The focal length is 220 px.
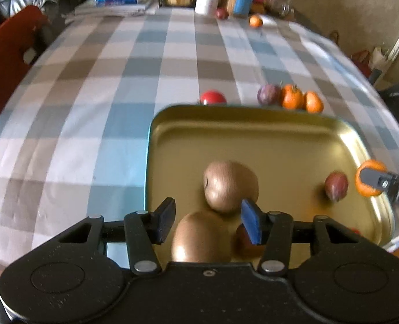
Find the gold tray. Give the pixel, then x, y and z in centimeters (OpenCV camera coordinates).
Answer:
(266, 137), at (8.9, -3.2, 27.5)

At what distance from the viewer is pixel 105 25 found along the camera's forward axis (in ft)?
1.385

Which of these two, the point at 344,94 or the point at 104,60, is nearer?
the point at 104,60

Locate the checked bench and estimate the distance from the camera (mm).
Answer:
(92, 109), 270 mm

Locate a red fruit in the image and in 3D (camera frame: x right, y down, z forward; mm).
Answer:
[212,98], at (17, -82, 267)

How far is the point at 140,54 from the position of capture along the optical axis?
354 mm

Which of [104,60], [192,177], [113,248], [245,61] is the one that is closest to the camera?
[113,248]

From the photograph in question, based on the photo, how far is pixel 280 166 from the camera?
0.835 ft

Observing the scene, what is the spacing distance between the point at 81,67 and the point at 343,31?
2.224 meters

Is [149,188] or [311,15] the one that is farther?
[311,15]

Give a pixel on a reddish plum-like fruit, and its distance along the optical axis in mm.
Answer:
(336, 187), 218 mm

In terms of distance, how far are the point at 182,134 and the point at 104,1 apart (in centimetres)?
58.3

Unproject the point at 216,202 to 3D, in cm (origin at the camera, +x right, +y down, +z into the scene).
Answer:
(1.5, 3.6, 18.9)

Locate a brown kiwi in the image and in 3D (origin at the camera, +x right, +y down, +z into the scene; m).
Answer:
[201, 238], at (0.001, 0.049, 0.131)

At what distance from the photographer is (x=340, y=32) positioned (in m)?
1.458

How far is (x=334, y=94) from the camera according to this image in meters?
0.377

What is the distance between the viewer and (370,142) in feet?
1.028

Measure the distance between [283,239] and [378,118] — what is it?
0.496 metres

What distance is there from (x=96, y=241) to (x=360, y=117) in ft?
1.575

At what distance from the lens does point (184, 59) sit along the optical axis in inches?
14.06

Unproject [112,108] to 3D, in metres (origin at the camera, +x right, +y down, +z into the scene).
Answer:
(-0.121, -0.072, 0.274)

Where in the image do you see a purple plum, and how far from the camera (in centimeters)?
[268,95], 29.4 centimeters

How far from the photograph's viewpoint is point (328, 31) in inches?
58.27
